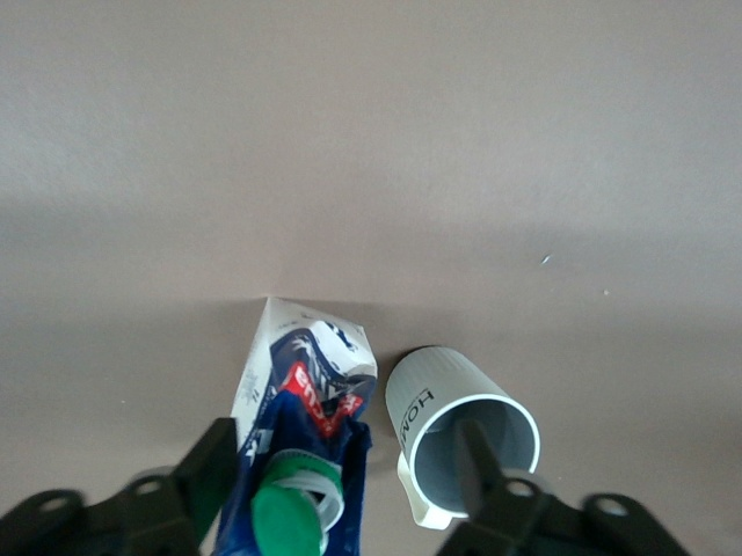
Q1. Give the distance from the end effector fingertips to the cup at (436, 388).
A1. ~13.9 cm

